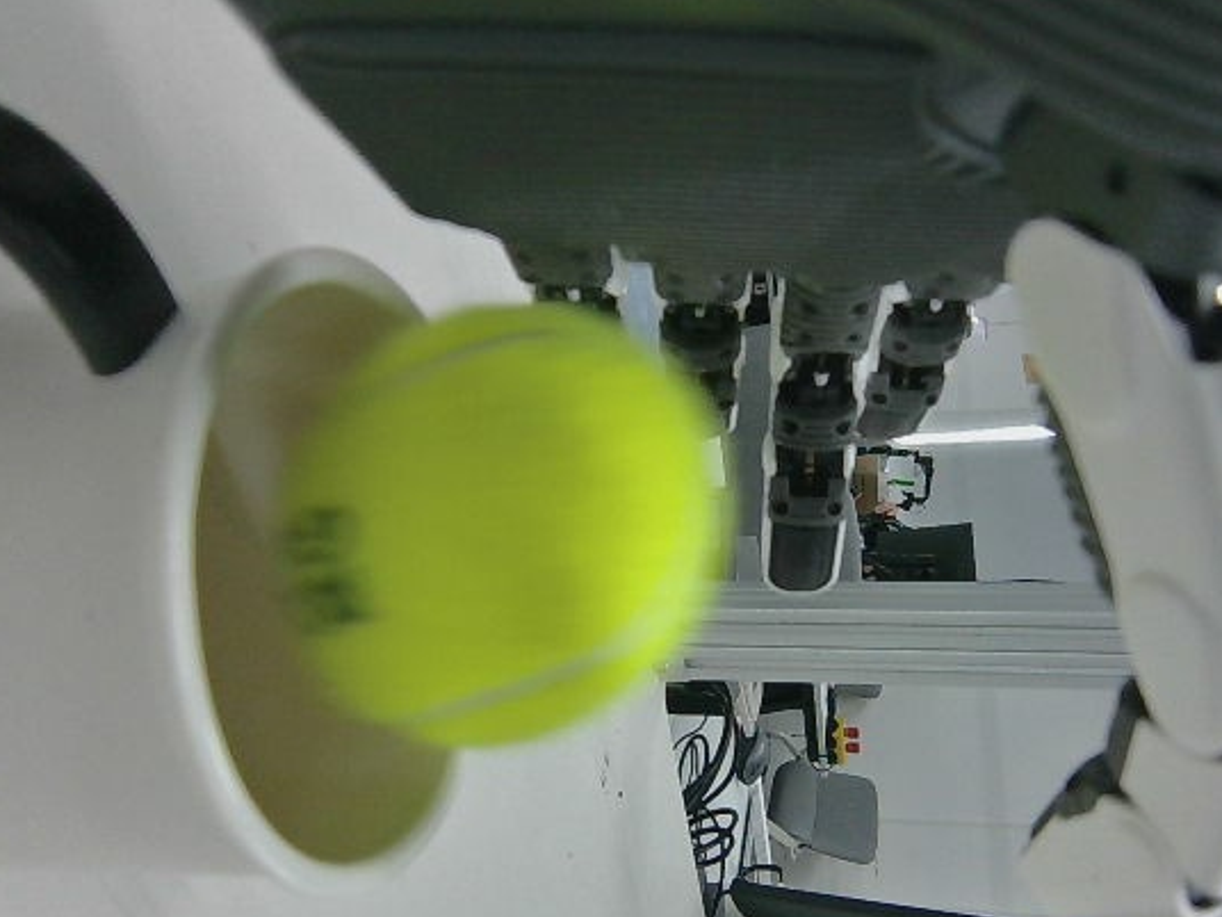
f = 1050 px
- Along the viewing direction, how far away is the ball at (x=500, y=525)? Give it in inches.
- About 5.3 inches.
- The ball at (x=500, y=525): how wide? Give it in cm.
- Close to 5.9 centimeters.
